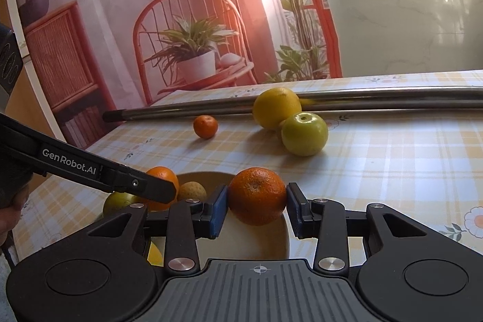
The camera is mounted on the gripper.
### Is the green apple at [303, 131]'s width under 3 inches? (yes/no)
yes

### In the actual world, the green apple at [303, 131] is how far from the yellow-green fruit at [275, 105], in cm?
~7.2 centimeters

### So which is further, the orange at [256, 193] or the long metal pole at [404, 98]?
the long metal pole

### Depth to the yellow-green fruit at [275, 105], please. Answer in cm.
~30.6 centimeters

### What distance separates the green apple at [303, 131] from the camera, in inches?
~9.7 inches

